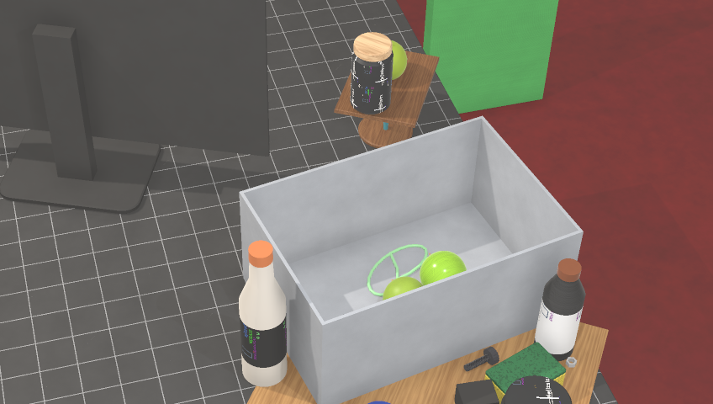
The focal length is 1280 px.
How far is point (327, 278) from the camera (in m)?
1.838
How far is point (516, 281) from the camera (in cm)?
168.8
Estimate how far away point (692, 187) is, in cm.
336.6
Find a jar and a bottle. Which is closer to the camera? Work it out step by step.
Jar: at (372, 73), depth ~ 189.0 cm
Bottle: at (561, 310), depth ~ 167.3 cm
Compare the depths: 167.3 < 189.0
Answer: bottle
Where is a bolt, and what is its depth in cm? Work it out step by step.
Position in the image: (487, 357)
Edge pixels: (464, 369), (497, 352)
Apparent size = sqrt((497 - 464)**2 + (369 - 352)**2) = 37 px
Actual size ~ 5.0 cm
Distance = focal length * actual size / apparent size = 1280 * 5.0 / 37 = 173.0 cm
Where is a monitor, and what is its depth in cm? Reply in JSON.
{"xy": [126, 92], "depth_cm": 186.6}
